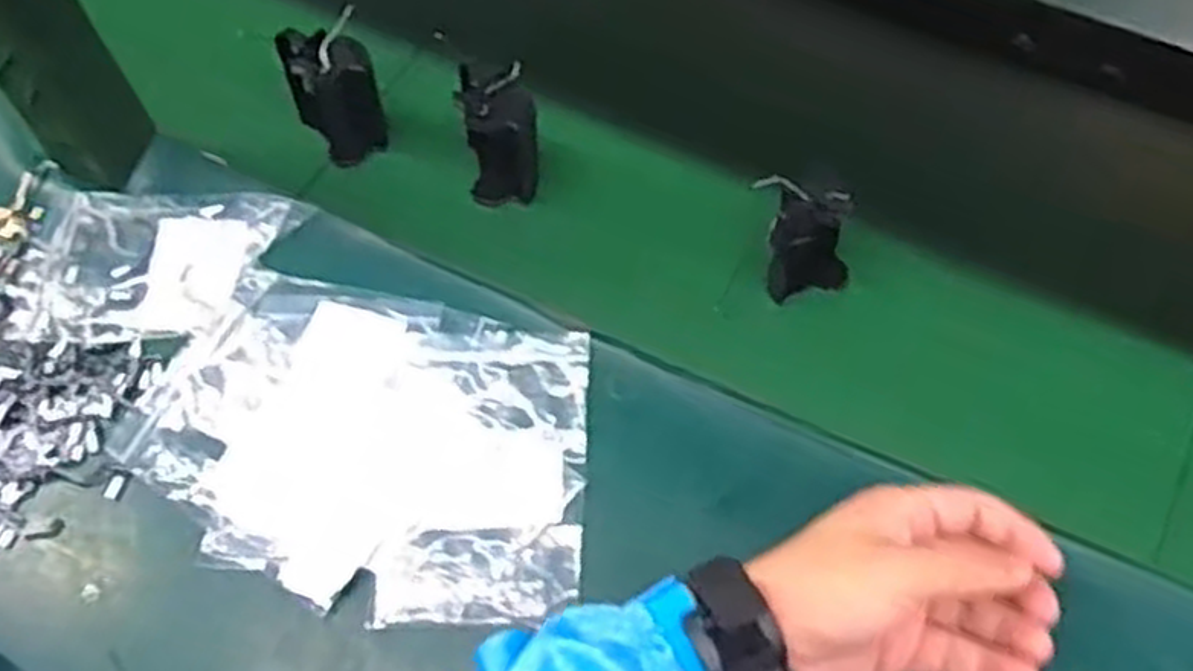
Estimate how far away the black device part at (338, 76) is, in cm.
63.4
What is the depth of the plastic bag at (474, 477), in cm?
55.3
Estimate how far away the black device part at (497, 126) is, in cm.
62.1
